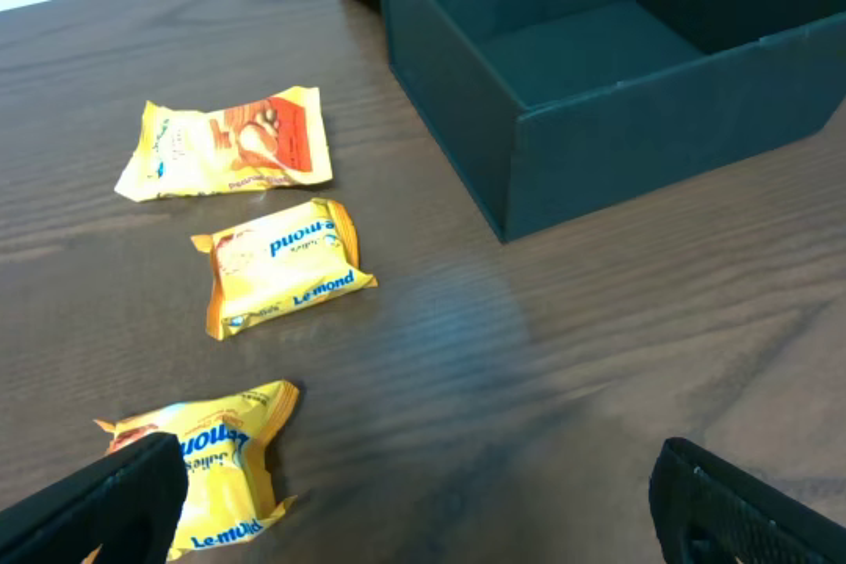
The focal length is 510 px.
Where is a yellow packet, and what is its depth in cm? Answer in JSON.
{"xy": [248, 148], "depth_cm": 28.0}
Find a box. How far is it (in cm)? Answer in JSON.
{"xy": [589, 99], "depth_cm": 20.3}
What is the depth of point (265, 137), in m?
0.280
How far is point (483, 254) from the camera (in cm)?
25.9
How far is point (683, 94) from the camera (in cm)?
22.1
